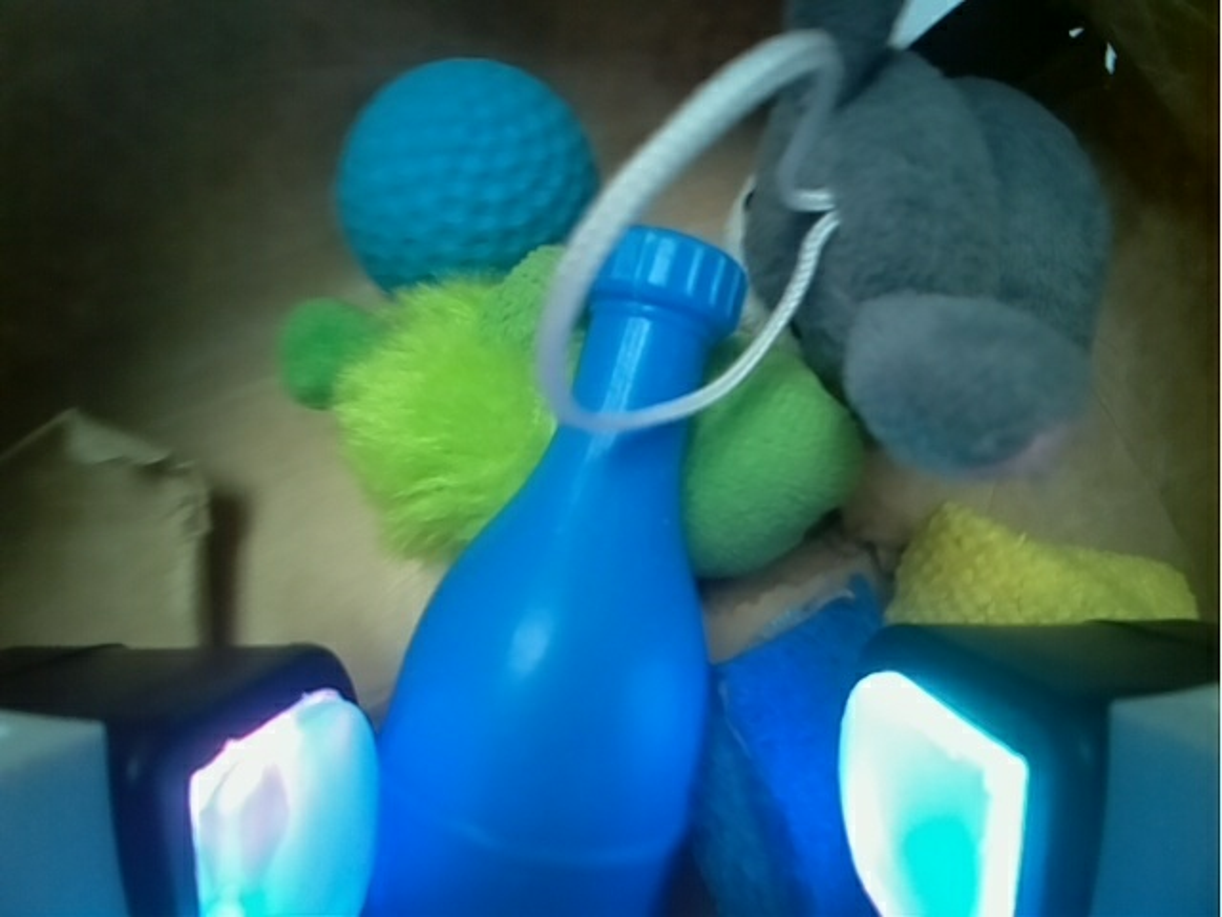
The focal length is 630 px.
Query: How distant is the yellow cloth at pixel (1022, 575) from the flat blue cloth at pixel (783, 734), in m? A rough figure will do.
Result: 0.04 m
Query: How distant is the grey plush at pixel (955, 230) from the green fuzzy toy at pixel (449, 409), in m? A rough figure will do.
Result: 0.06 m
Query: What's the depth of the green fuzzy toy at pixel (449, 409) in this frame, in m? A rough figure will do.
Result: 0.07 m
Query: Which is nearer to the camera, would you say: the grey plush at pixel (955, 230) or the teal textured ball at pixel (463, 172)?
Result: The grey plush
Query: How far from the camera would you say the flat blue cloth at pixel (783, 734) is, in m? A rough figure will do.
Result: 0.07 m
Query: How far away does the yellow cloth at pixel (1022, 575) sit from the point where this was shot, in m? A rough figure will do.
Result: 0.08 m
